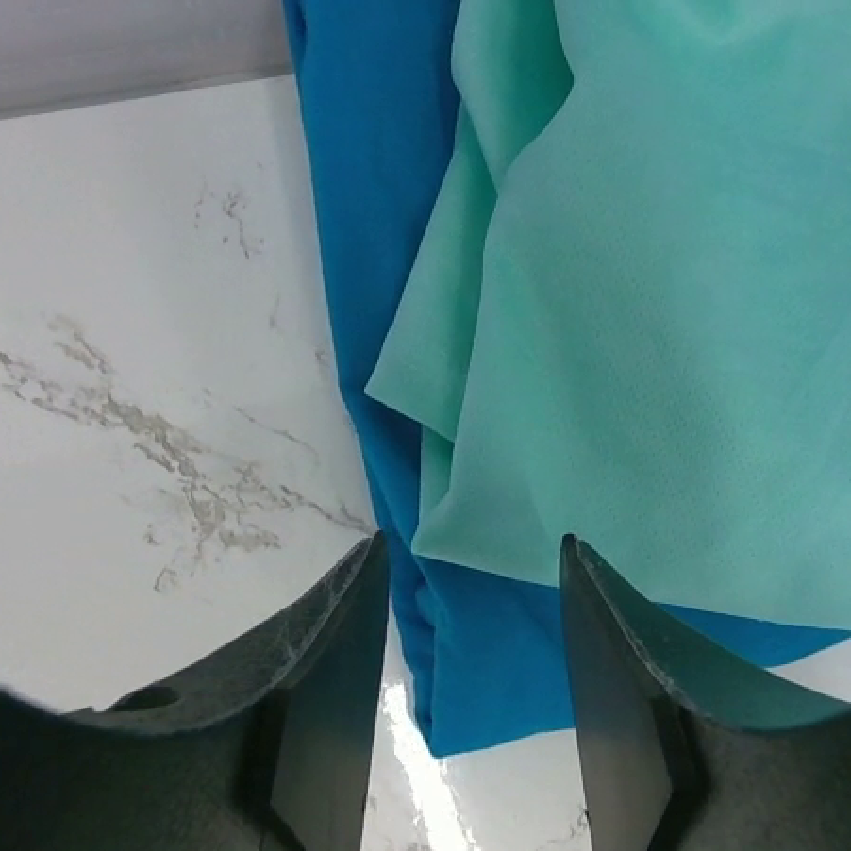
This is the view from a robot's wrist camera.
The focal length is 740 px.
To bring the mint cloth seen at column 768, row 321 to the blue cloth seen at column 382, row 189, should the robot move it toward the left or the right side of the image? Left
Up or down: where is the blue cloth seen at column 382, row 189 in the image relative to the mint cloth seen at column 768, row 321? Up
